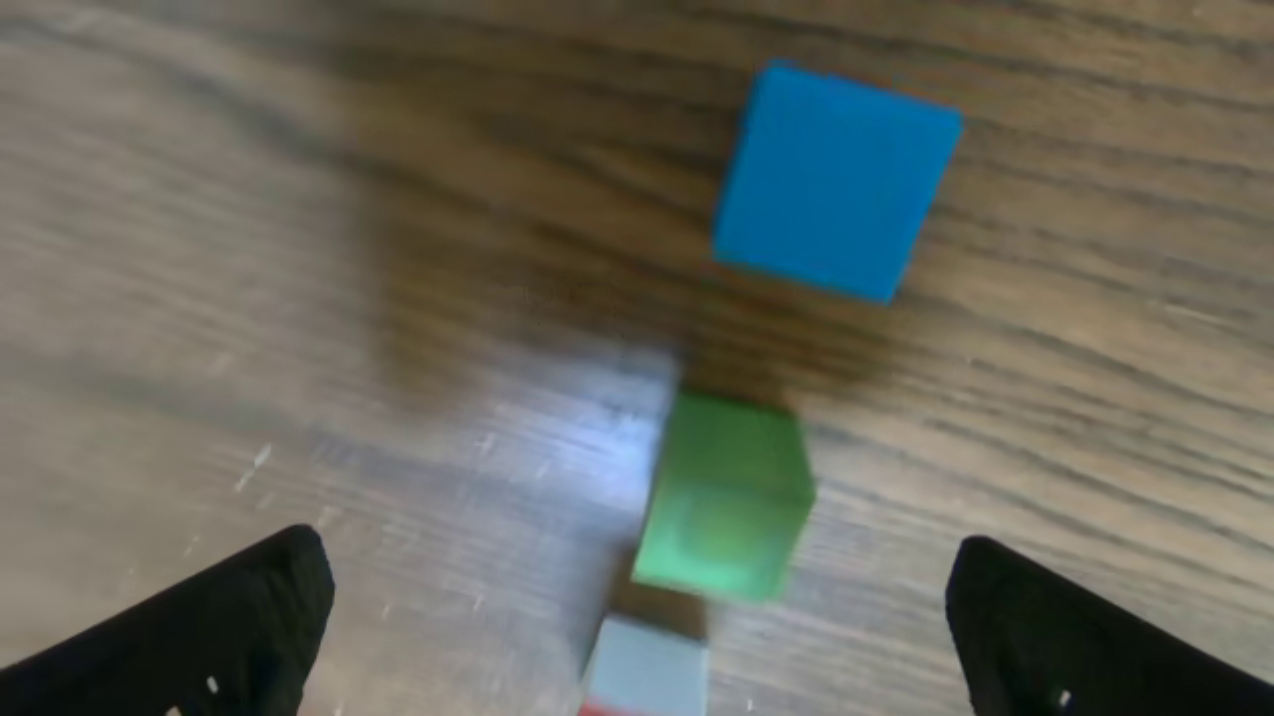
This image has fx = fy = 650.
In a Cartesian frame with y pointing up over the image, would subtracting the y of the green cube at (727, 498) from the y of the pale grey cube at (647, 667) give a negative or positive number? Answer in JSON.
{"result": "negative"}
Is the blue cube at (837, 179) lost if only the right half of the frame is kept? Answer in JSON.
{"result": "no"}
